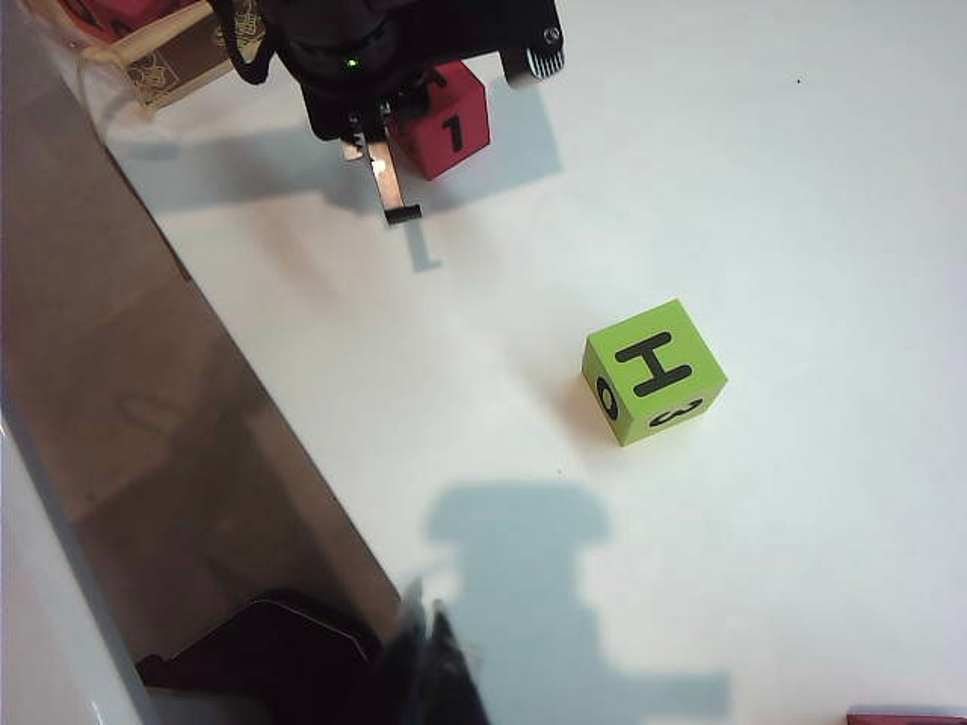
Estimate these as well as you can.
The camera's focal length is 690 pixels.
Relative to the gripper, the green block at 653,373 is on the right.
Distance from the claw tips to the red block at 451,132 is estimated at 38 cm.
In the pointing direction, the distance still to close between the jaws and the green block at 653,373 is 22 cm.
